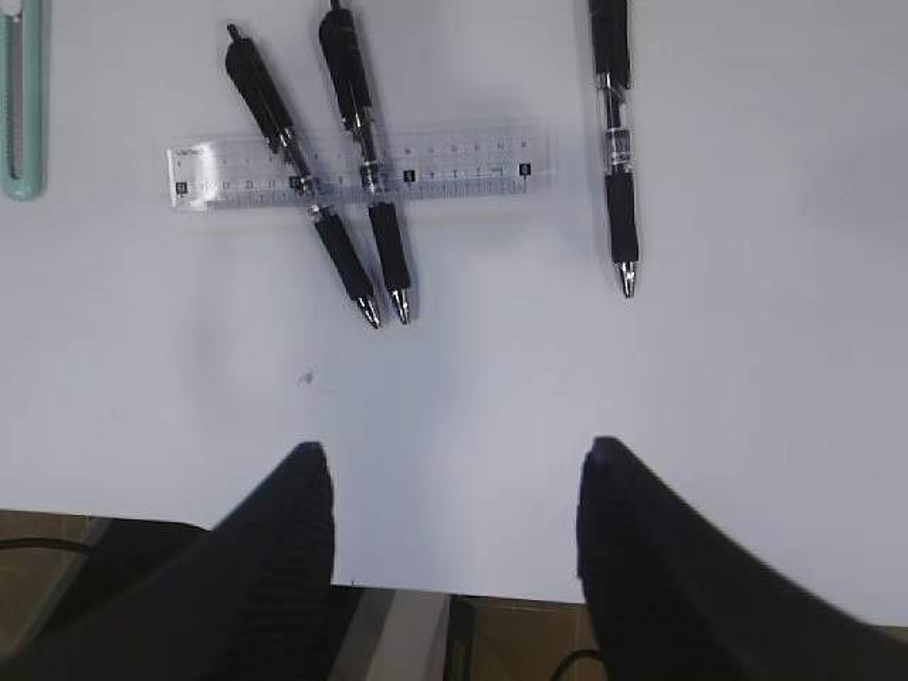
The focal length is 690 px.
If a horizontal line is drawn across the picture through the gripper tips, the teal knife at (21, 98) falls above it.
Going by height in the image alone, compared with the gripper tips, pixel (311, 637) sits lower.
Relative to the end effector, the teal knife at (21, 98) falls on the left.
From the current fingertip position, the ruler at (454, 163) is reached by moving 0.006 meters to the right, 0.008 meters up and 0.203 meters forward.
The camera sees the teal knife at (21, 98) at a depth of 0.314 meters.
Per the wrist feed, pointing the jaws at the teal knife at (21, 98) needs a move up.
